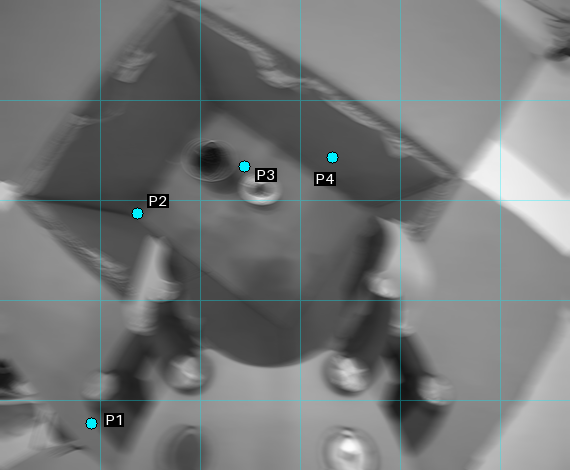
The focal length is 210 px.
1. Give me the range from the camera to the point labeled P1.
Approximately 15 centimetres.
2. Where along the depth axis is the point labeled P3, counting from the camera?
Approximately 32 centimetres.
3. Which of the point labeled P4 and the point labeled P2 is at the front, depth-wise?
The point labeled P4.
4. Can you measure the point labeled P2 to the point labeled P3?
Approximately 18 centimetres.
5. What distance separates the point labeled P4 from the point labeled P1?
Approximately 34 centimetres.
